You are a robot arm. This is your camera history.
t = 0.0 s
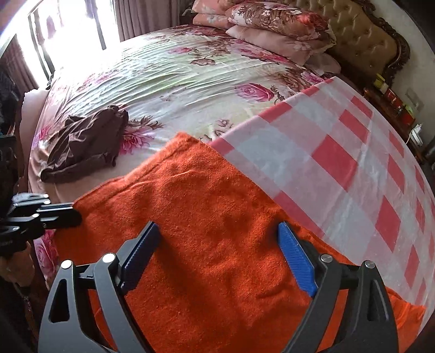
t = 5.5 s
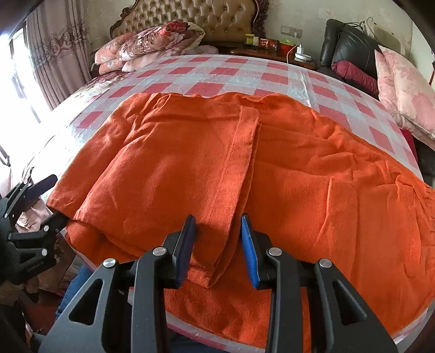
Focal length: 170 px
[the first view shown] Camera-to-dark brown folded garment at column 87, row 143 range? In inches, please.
~13.9 inches
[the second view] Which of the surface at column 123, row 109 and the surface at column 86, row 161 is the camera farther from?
the surface at column 123, row 109
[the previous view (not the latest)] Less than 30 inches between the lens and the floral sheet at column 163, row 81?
yes
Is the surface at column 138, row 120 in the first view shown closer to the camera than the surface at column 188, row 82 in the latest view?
no
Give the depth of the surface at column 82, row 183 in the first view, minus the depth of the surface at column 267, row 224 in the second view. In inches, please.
9.1 inches
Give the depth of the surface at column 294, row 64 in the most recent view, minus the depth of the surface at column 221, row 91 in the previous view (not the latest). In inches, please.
10.4 inches
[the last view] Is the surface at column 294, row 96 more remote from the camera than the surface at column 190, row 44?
no
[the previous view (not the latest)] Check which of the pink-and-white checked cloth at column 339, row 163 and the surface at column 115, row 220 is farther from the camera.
the pink-and-white checked cloth at column 339, row 163
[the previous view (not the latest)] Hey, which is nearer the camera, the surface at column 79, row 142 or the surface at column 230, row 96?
the surface at column 79, row 142
